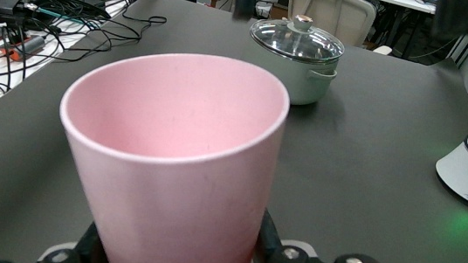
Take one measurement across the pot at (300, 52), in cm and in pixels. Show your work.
Actual size ≈ 23.5 cm
Opposite edges: (260, 21), (328, 84)
Size in the image = √((328 - 260)² + (84 - 21)²) = 93 px
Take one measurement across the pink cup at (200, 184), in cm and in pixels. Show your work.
Actual size ≈ 5.4 cm
Opposite edges: (82, 184), (270, 184)
Size in the image = 270 - 82 = 188 px
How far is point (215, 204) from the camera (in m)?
0.086
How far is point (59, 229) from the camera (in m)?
0.483
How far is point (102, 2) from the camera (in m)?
1.110
